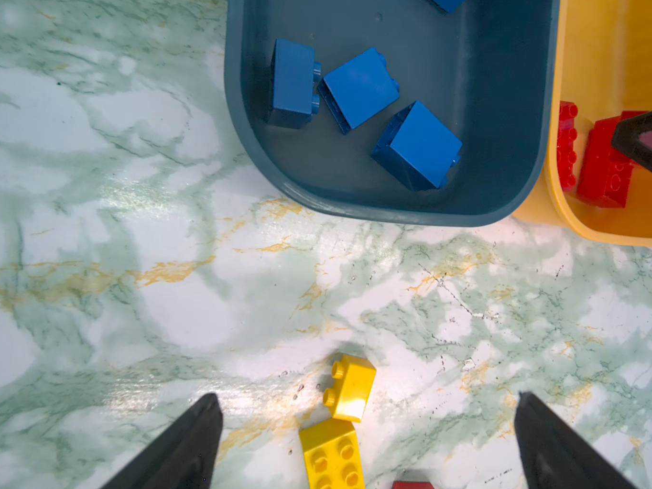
Query: Relative to the claw's center line in the wrist camera, how far up or down is the blue brick at (418, 147)?
Result: 4.2 centimetres up
Query: Which horizontal and vertical shift centers the end effector on the small yellow lego at (329, 440)?
Result: 1.9 centimetres to the left; 10.3 centimetres down
Query: Along the hand's up/down axis, how far is the glossy orange-yellow plastic tub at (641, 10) from the gripper's pointing line?
Result: 12.1 centimetres up
